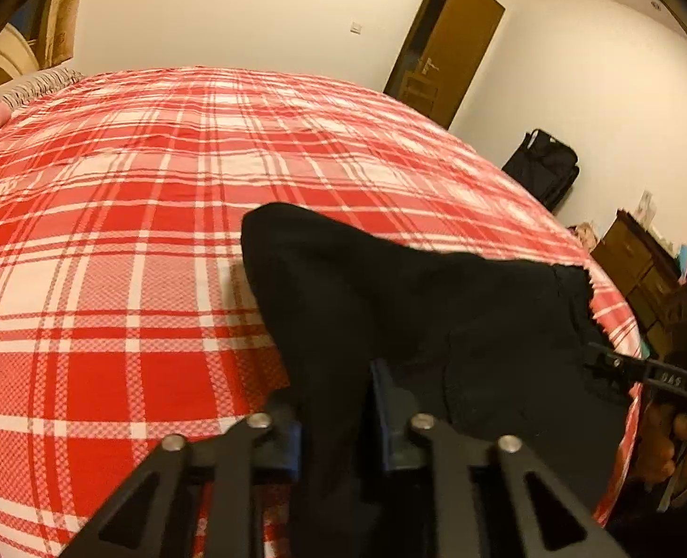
For this image, determine the depth of the black fabric pants @ (x=398, y=303).
Answer: 142 mm
Next, the distance between the black fabric pants @ (x=398, y=303) and pixel (x=338, y=398).
Answer: 60 mm
what depth is pixel (x=462, y=474) at
Answer: 54 mm
How much distance separates the camera from the red-and-white plaid bedspread @ (x=139, y=209)?
Answer: 161 mm
Quick one: depth of pixel (x=338, y=398)?
Answer: 101 mm
How far off is pixel (x=412, y=106) from whoever took this picture?
Answer: 1982 mm
Estimate depth: pixel (x=488, y=351).
Answer: 150 mm
